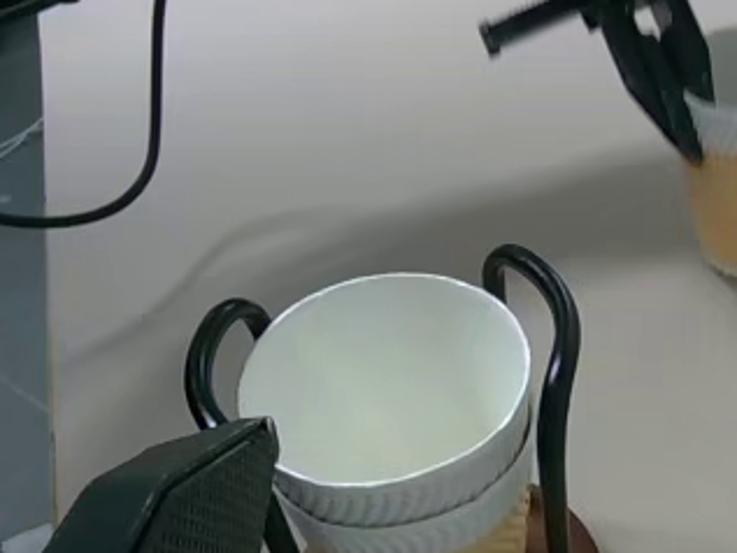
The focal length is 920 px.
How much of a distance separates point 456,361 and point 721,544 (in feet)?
0.403

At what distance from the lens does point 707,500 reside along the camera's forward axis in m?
0.305

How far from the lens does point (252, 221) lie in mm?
489

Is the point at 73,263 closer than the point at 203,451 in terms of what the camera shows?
No

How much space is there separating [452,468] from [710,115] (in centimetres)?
20.2

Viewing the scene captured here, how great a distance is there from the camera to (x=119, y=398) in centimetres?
40.2

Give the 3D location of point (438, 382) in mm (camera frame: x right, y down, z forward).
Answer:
(20, 30, 254)

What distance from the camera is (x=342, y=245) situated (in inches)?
18.11

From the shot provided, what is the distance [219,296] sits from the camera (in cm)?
44.9

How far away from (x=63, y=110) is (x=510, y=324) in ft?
1.526

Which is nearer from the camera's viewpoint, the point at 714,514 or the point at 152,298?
the point at 714,514

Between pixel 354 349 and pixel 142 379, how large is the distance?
185 mm

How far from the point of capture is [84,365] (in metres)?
0.423

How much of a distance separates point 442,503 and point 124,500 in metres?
0.142

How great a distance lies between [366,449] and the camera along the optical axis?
0.256m

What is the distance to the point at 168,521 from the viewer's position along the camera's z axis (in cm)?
7.6

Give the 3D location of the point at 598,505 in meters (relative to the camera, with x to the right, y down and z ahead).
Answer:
(0.081, 0.081, 0.312)

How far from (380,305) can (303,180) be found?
27.1cm

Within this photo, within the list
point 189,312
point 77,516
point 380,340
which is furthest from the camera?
point 189,312

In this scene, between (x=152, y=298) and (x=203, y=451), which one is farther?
(x=152, y=298)

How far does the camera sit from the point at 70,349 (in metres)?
0.434

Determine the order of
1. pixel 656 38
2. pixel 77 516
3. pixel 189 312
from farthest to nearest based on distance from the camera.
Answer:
pixel 189 312 > pixel 656 38 > pixel 77 516

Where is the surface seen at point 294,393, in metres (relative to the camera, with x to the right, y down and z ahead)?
(-0.019, 0.031, 0.241)
